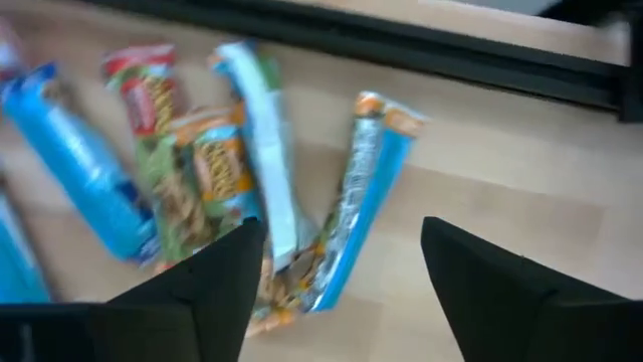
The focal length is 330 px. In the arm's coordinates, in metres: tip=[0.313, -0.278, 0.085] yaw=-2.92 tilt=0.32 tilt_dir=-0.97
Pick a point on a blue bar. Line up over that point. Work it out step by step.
Blue bar: at (357, 211)
Going straight down, the gripper lands at: (354, 205)
Offset right in the image ~ 0.001 m
Offset up in the image ~ -0.003 m
Image right, in the arm's axes = (cos(yaw), sin(yaw)) = (cos(-2.92), sin(-2.92)) = (-0.976, -0.220)
Image up, in the arm's axes = (-sin(yaw), cos(yaw)) = (0.220, -0.976)
Move = offset right * image right + offset up * image up = 0.001 * (-0.976, -0.220) + (-0.003) * (0.220, -0.976) = (-0.002, 0.003) m
New position = tip + move = (0.313, -0.278) + (-0.002, 0.003) = (0.311, -0.275) m
Distance to move = sqrt((-0.002)**2 + 0.003**2) = 0.004 m
Lined up before the move (within 0.02 m)? 0.004 < 0.02, so yes
